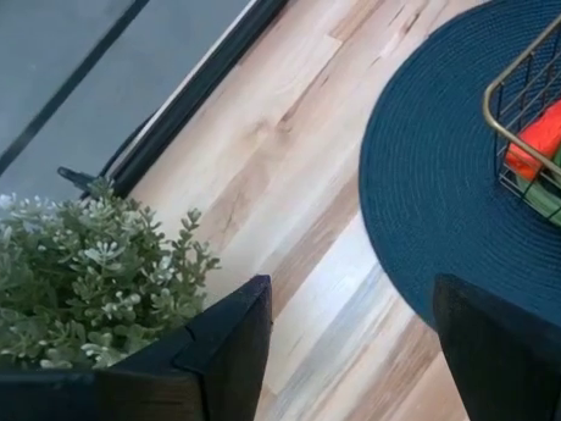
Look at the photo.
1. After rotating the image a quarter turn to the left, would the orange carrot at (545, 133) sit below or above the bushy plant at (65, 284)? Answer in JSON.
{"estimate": "above"}
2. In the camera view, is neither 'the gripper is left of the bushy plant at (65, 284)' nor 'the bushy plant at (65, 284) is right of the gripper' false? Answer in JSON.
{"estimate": "no"}
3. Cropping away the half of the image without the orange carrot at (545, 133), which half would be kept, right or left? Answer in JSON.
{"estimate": "right"}
